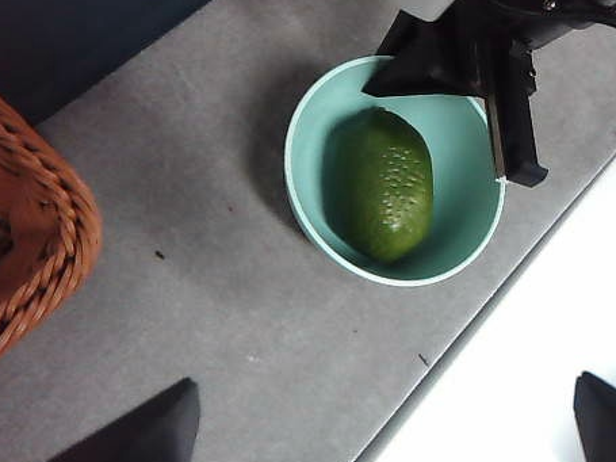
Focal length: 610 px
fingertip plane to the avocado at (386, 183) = 0.203 m
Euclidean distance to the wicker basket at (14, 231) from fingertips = 0.232 m
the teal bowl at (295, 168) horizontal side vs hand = Left
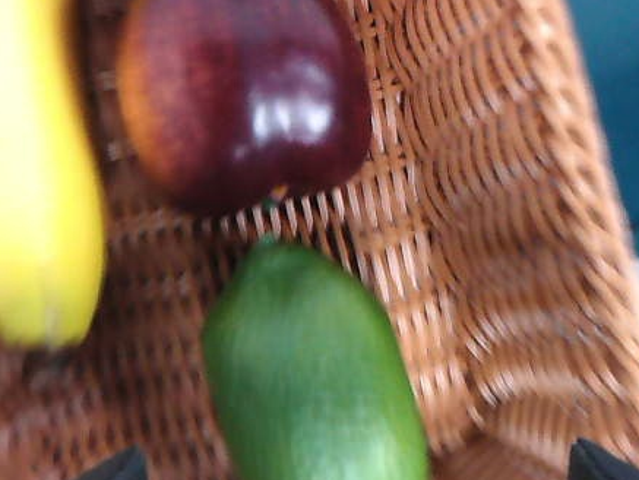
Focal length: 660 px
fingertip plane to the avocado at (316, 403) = 0.032 m
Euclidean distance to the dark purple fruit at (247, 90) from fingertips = 0.090 m
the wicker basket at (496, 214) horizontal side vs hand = Right
